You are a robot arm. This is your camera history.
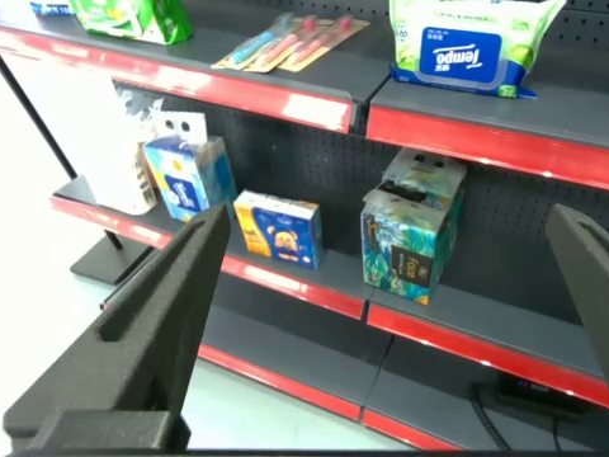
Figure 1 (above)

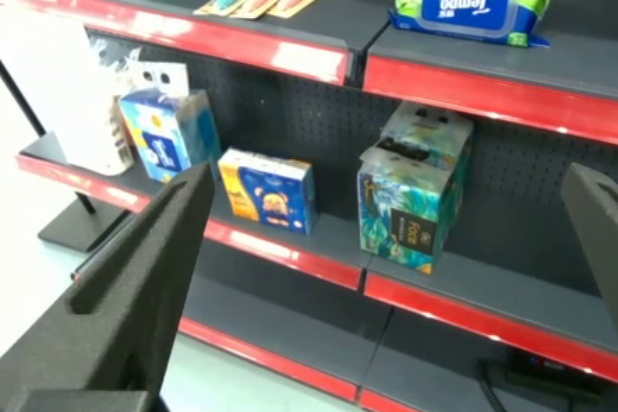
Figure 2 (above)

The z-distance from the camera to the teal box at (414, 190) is 64.6 centimetres.
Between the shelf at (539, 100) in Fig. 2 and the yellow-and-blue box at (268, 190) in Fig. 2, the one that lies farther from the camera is the yellow-and-blue box.
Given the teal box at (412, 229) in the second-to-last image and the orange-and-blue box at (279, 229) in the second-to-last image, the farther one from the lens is the orange-and-blue box.
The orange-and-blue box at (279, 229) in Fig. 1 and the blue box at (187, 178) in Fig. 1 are 20.9 centimetres apart.
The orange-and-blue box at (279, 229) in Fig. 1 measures 15.8 centimetres across.
